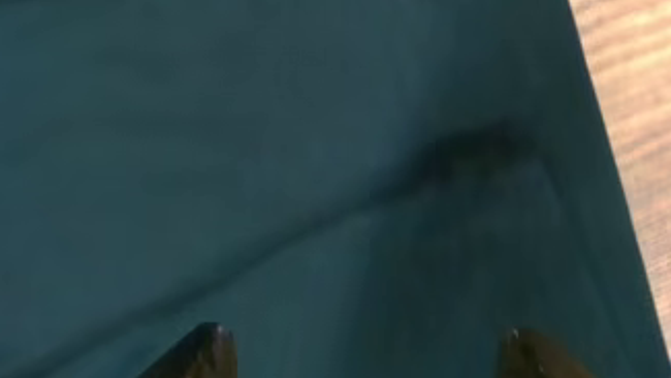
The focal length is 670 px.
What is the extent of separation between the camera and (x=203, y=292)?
319 mm

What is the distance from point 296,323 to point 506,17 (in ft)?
0.551

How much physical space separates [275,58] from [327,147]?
0.046 metres

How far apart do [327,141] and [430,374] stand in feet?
0.382

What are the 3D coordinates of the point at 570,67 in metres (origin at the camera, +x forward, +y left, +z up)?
(0.287, -0.104, 0.054)

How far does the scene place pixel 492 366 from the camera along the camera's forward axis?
12.24 inches

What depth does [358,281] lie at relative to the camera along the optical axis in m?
0.311

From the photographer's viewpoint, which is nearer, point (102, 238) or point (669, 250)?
point (669, 250)

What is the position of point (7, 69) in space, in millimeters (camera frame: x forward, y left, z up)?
(311, 151, 56)

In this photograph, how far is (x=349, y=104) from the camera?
11.78 inches

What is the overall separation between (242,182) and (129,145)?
0.182 feet

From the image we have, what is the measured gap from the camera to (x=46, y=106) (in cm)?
31.2

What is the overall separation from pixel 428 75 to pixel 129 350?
189 millimetres

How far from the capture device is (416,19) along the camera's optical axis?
29.0cm

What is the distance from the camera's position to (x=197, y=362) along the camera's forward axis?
0.084 metres

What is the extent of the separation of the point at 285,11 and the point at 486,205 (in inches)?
4.92

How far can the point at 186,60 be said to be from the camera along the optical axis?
30.3 centimetres

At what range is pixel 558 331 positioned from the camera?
306 mm

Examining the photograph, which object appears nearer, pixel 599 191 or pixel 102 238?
pixel 599 191

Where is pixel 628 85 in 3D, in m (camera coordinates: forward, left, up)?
(0.286, -0.129, 0.045)
